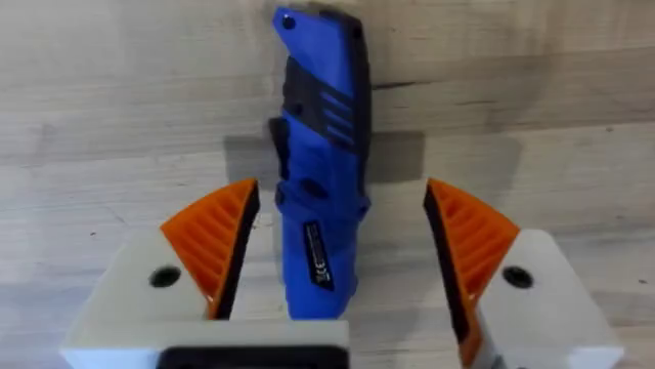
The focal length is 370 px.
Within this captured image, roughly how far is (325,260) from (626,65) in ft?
0.698

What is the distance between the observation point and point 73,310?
289mm

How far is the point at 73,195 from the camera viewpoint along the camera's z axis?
24.6 cm

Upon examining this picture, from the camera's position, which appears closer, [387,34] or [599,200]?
[387,34]

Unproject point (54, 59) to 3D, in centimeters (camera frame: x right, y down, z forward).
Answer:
(-15.6, -6.7, 21.0)

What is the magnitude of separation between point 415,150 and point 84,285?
0.260 meters

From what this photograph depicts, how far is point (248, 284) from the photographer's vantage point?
283 mm

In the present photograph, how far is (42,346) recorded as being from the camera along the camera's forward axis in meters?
0.306

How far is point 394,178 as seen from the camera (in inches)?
9.76

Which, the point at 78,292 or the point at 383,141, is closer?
the point at 383,141

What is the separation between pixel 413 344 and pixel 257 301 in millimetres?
137

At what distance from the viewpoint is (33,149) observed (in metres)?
0.232

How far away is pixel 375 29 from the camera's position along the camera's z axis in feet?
0.684

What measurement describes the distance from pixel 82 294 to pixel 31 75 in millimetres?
163

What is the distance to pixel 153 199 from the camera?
250 millimetres

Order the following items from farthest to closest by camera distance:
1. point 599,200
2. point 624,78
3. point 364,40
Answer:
point 599,200
point 624,78
point 364,40

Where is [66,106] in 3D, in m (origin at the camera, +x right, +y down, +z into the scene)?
(-0.158, -0.043, 0.221)

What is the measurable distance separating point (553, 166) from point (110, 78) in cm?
28.1

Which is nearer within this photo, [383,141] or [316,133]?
[316,133]

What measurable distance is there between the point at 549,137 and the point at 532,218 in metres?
0.060

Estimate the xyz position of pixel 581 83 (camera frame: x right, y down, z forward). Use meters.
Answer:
(0.150, -0.058, 0.225)

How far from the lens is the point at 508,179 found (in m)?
0.251

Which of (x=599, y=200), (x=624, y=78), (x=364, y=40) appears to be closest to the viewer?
(x=364, y=40)
